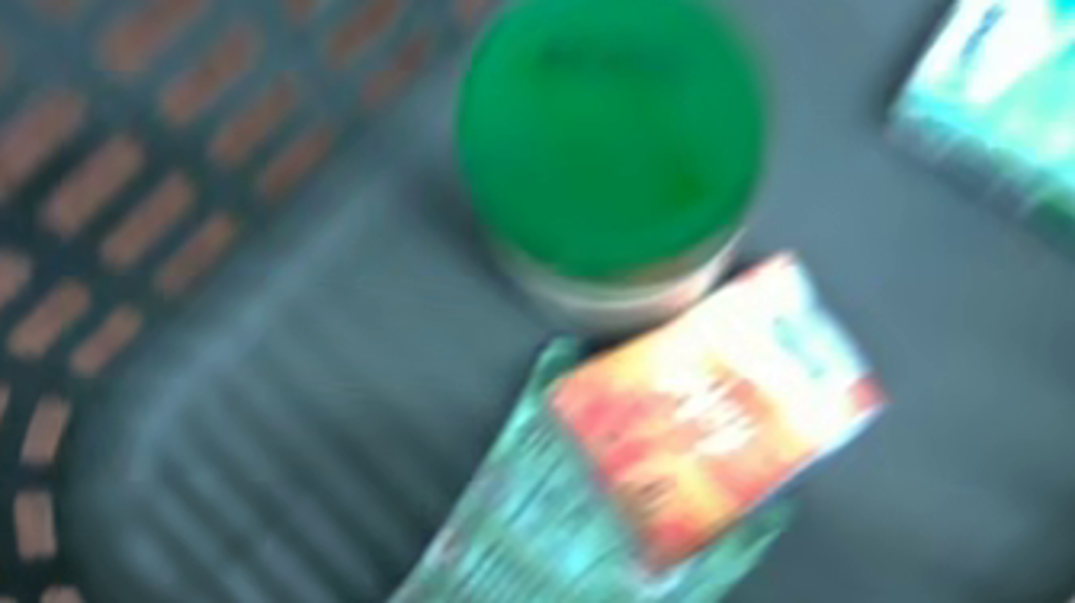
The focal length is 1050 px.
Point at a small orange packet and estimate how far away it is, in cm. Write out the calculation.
Pixel: (710, 408)
Edge pixels: (670, 325), (776, 493)
Size in the image = sqrt((776 - 670)^2 + (493 - 325)^2) = 199 px
Real size: about 5.1 cm
Distance from the camera = focal length * real size / size in the image = 1050 * 5.1 / 199 = 26.9 cm
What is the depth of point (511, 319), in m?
0.304
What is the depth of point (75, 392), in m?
0.277
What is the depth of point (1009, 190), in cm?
29.9
